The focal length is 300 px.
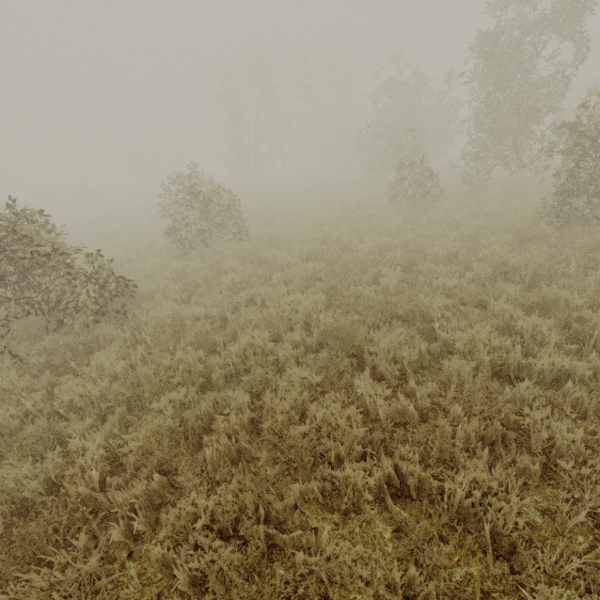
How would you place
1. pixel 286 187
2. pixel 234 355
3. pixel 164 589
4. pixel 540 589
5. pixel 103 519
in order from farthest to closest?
pixel 286 187 → pixel 234 355 → pixel 103 519 → pixel 164 589 → pixel 540 589

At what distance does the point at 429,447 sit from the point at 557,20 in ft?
50.2

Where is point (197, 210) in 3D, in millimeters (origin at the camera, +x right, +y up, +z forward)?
(-3330, 2943, 9826)

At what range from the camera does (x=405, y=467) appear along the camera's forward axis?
2845 millimetres

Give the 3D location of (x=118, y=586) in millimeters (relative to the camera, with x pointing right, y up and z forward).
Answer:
(-1489, -2354, 2479)

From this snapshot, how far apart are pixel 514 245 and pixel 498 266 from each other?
4.17 feet

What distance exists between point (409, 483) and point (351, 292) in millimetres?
3382

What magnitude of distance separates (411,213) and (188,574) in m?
10.9

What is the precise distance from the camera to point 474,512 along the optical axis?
7.98ft

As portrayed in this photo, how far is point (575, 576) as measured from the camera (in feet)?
7.09

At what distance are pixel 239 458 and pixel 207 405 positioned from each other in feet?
2.46

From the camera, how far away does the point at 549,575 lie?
2214mm

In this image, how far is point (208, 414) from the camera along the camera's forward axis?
3.82 metres

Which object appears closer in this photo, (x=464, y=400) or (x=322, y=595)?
(x=322, y=595)

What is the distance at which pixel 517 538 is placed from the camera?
2269 millimetres

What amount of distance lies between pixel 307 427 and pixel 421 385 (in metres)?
1.89

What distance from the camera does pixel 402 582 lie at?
6.91 feet

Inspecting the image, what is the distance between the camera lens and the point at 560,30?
992 centimetres

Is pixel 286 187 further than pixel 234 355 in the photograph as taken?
Yes

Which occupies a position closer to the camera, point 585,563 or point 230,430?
point 585,563

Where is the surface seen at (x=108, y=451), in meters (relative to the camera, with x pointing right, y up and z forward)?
(-2.24, -1.78, 3.53)

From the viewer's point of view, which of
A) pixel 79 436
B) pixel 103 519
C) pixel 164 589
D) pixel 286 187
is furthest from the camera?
pixel 286 187
